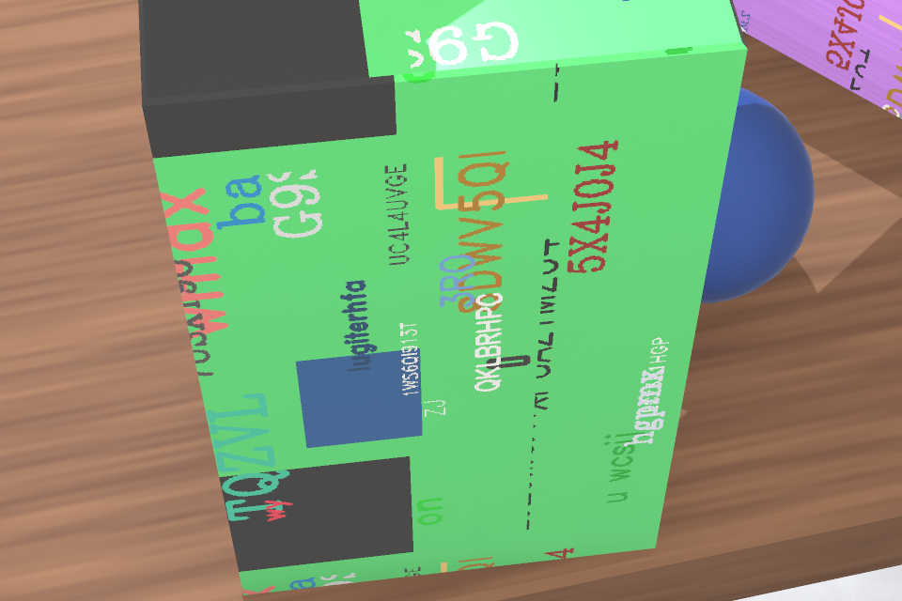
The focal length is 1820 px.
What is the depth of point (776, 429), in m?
0.427
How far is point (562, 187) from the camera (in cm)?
30.0
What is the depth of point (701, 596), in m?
0.426
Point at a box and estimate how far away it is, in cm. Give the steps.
Location: (439, 267)
Opposite edges: (181, 297), (701, 297)
Span in pixels = 701 - 181 = 520 px
Actual span ≈ 9.3 cm
Distance = focal length · actual span / span in pixels = 1820 · 9.3 / 520 = 32.5 cm
